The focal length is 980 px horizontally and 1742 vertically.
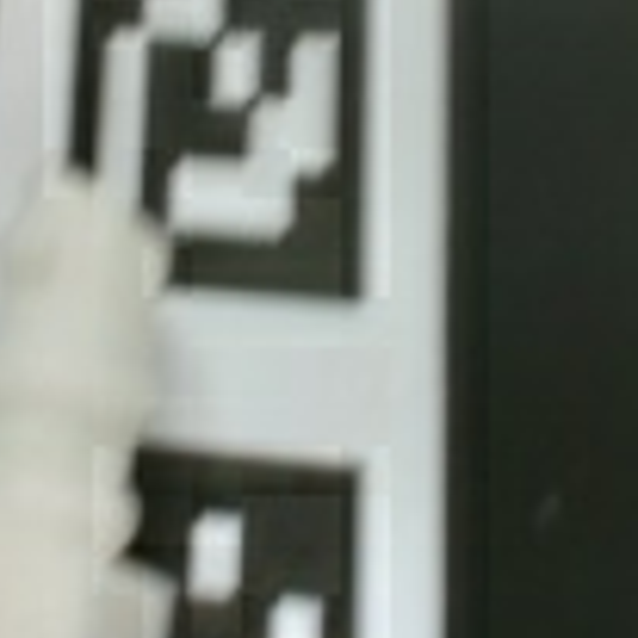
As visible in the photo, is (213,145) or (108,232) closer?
(108,232)

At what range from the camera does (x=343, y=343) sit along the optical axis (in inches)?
5.60

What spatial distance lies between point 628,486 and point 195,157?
68 millimetres

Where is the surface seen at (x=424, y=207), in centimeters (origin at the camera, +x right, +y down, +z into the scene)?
(1.5, -0.9, 14.3)

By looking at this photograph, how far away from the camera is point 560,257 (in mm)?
140

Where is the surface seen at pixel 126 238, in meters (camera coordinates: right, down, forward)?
(-0.025, -0.006, 0.127)

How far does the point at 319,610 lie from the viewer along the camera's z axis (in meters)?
0.14

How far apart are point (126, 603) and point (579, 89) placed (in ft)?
0.25

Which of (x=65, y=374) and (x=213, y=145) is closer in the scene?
(x=65, y=374)

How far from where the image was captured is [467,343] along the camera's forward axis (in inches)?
5.51

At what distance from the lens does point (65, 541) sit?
0.379 ft

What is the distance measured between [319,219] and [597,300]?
0.04 m

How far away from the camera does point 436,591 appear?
0.14 meters

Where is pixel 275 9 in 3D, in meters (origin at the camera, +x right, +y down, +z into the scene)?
(-0.007, -0.027, 0.150)

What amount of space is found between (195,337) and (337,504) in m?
0.03

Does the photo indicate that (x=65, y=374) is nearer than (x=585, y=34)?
Yes

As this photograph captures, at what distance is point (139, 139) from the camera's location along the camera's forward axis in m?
0.15

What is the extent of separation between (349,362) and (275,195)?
1.8 centimetres

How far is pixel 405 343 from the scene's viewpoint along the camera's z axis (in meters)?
0.14

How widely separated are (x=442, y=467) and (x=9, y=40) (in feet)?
0.26

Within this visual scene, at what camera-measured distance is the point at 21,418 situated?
12.2 cm
